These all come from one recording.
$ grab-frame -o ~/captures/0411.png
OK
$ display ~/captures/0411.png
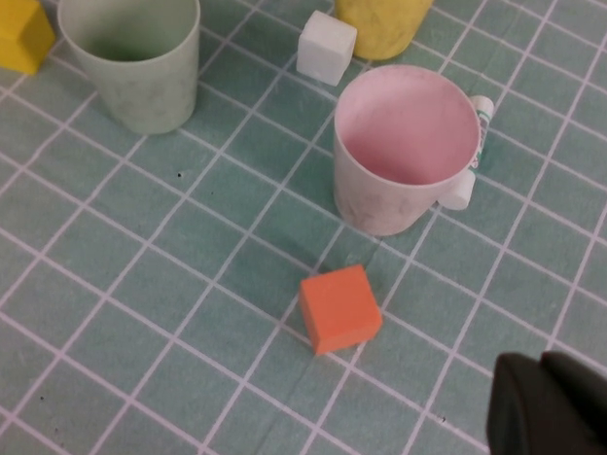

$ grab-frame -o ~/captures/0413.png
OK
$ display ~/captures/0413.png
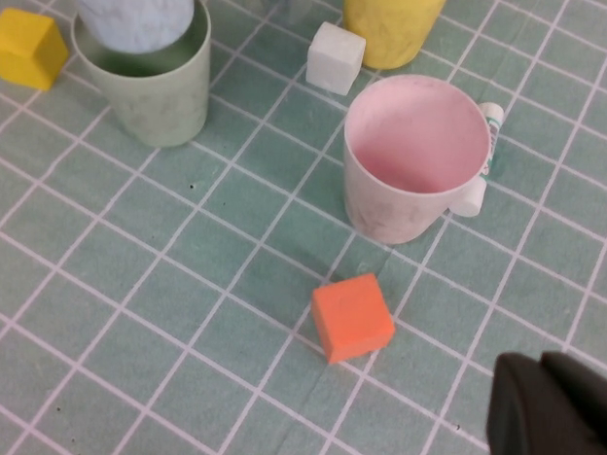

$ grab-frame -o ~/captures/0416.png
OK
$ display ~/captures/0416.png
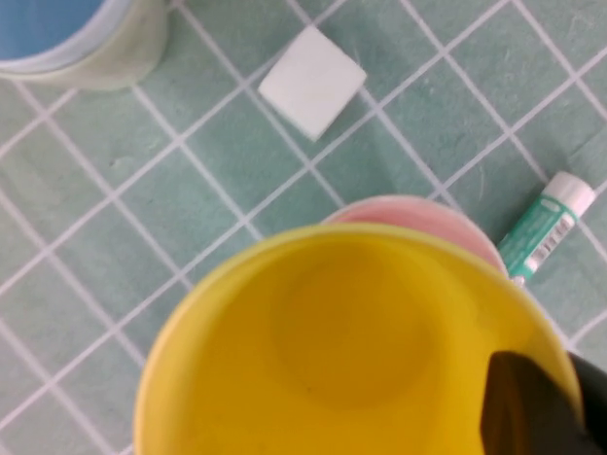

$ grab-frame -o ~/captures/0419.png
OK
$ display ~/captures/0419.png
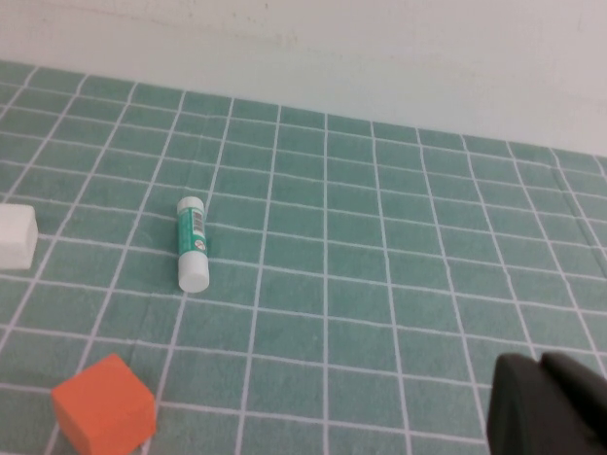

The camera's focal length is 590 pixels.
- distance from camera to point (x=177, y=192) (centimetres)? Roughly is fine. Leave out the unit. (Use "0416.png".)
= 29
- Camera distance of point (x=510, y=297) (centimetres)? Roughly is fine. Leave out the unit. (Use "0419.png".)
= 47
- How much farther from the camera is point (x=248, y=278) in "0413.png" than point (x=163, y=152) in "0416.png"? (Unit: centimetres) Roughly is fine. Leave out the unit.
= 9
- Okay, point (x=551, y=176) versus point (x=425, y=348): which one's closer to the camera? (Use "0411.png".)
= point (x=425, y=348)
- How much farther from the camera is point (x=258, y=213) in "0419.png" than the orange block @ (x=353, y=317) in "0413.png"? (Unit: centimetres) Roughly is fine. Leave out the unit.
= 17
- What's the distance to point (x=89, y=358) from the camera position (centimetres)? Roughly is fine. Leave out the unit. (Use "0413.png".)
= 34
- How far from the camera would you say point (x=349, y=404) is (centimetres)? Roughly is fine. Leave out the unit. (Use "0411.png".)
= 34
